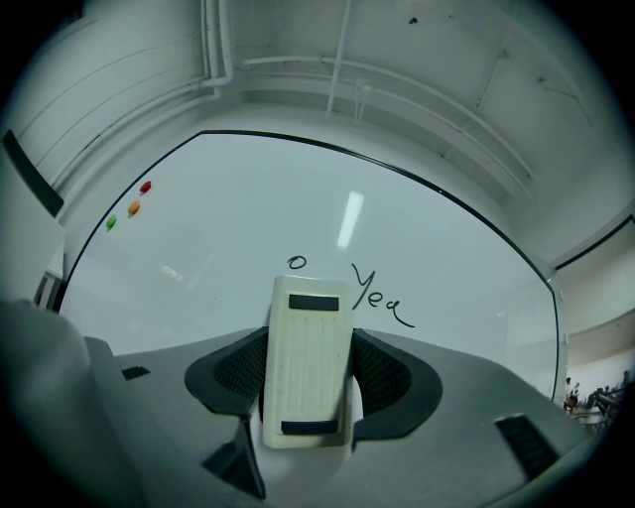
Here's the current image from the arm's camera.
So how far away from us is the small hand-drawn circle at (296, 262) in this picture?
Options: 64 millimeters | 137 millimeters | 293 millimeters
137 millimeters
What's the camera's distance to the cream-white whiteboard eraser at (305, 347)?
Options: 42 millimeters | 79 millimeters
79 millimeters
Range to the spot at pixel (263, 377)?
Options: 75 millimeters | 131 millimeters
75 millimeters
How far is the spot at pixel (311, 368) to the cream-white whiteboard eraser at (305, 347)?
13 millimeters
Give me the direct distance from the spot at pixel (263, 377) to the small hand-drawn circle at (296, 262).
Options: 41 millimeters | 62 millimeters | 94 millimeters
94 millimeters
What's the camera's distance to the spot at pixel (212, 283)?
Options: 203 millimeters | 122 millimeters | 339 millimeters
122 millimeters
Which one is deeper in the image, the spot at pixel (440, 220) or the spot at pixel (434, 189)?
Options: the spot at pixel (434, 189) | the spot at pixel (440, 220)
the spot at pixel (434, 189)
